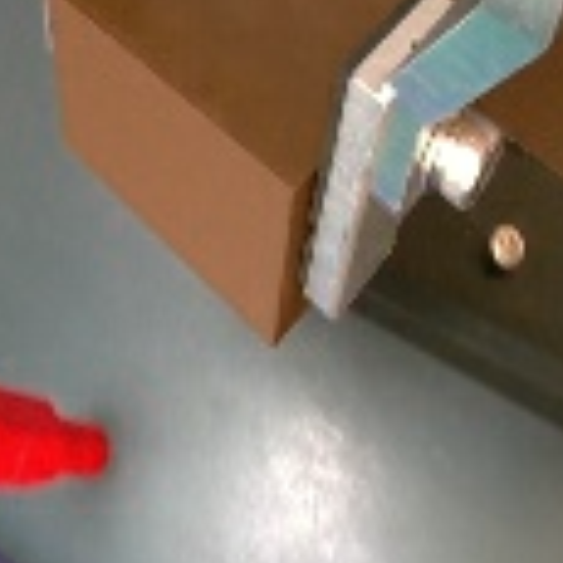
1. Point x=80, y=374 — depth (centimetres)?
about 28.9 centimetres
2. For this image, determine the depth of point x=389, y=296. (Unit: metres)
about 0.226 metres
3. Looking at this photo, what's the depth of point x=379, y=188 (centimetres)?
about 12.3 centimetres
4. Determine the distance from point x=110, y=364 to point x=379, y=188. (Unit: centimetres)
about 18.7 centimetres
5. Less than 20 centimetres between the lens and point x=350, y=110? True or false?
true
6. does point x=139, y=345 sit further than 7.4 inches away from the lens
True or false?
true
